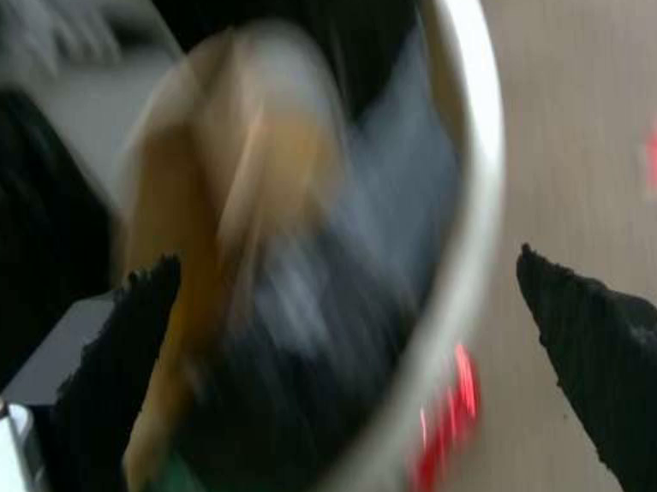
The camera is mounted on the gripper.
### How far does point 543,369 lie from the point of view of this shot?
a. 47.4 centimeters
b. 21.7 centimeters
a. 47.4 centimeters

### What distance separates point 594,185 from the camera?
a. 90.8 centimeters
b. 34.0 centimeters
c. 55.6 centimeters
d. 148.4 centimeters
c. 55.6 centimeters

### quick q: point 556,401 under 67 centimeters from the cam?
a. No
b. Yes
b. Yes

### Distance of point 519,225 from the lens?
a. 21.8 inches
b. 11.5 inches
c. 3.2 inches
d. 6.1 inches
a. 21.8 inches

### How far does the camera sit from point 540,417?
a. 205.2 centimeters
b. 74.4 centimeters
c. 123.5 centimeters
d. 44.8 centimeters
d. 44.8 centimeters

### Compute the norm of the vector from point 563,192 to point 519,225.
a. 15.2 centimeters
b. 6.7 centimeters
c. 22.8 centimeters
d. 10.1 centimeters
b. 6.7 centimeters

